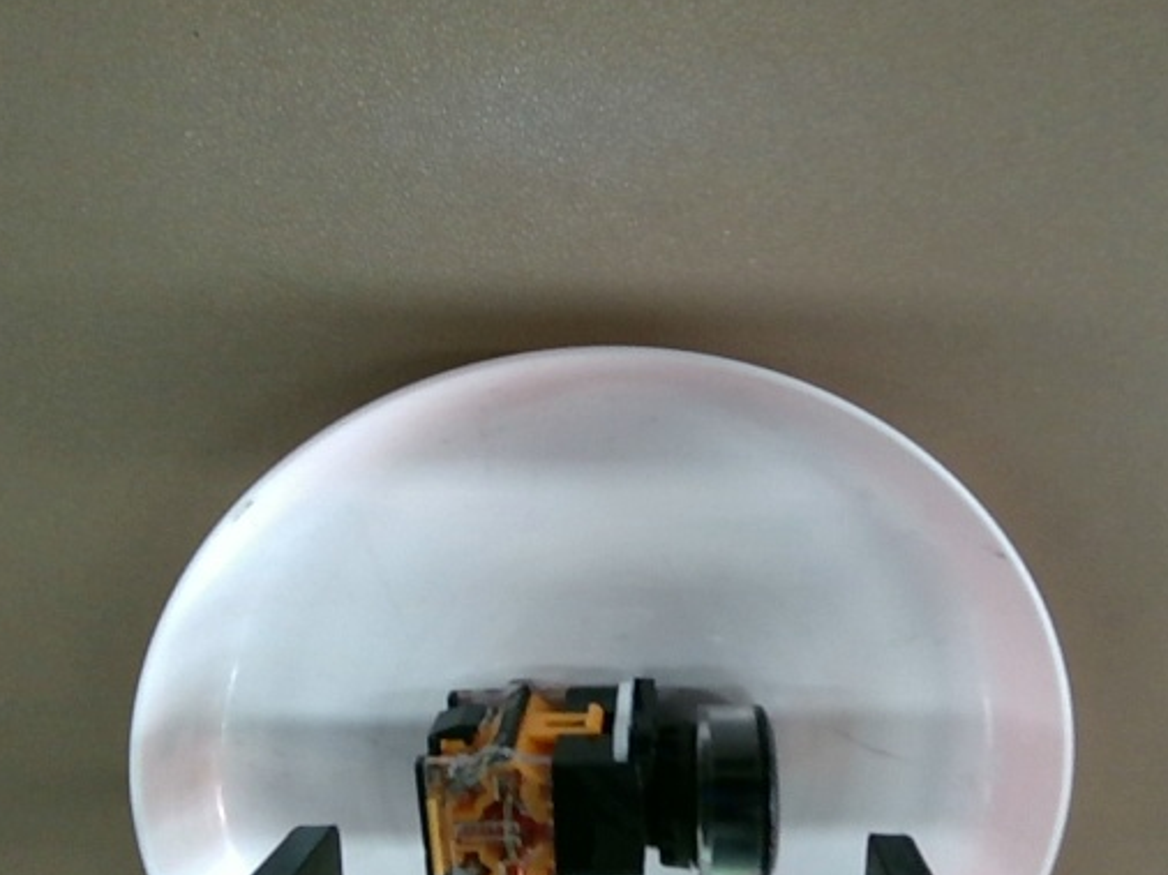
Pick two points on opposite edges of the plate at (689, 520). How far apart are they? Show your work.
Physical span: about 18.1 cm
Edge pixels: (135, 714), (1069, 714)
Apparent span = 1069 - 135 = 934 px
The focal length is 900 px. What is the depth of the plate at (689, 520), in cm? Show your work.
Distance = focal length * physical span / apparent span = 900 * 18.1 / 934 = 17.4 cm
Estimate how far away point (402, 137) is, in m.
0.158
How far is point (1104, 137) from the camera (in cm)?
16.6
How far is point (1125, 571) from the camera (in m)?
0.190
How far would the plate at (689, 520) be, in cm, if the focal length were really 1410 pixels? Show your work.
Distance = focal length * physical span / apparent span = 1410 * 18.1 / 934 = 27.3 cm
